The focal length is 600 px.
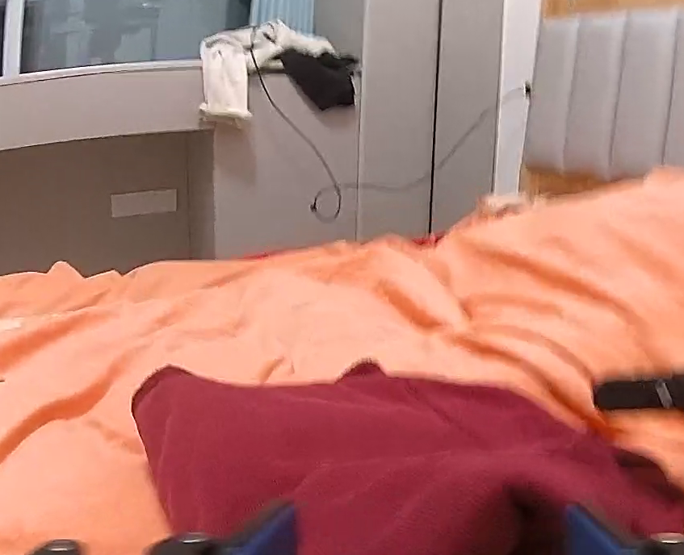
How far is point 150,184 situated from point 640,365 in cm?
213.3

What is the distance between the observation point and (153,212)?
2309 millimetres

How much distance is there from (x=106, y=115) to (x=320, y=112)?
0.677 metres

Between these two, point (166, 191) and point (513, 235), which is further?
point (166, 191)

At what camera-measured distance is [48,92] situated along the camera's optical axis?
5.206 ft

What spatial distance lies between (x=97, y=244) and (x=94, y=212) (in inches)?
4.82

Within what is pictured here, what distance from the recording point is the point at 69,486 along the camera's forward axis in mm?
325

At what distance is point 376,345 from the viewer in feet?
1.714

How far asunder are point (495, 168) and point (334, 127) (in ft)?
2.108

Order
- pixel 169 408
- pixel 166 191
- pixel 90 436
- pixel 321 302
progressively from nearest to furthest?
pixel 169 408
pixel 90 436
pixel 321 302
pixel 166 191

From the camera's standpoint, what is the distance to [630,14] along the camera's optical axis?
1.282 meters

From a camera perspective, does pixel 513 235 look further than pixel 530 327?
Yes

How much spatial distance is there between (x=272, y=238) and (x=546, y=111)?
92.4 cm

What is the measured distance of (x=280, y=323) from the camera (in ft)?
1.936

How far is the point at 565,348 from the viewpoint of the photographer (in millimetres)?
460

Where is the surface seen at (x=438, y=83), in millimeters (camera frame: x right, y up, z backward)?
(320, 692, -2045)

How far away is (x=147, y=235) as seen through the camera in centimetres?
231.4

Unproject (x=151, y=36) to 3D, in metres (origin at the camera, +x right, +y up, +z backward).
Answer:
(-0.867, 1.078, -2.448)

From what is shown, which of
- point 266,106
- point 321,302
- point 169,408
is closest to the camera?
point 169,408

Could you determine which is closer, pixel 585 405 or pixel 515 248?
pixel 585 405

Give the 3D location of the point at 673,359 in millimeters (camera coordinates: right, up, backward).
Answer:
(281, -65, -458)

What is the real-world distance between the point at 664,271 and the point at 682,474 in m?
0.302

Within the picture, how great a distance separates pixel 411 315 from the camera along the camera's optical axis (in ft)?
2.033
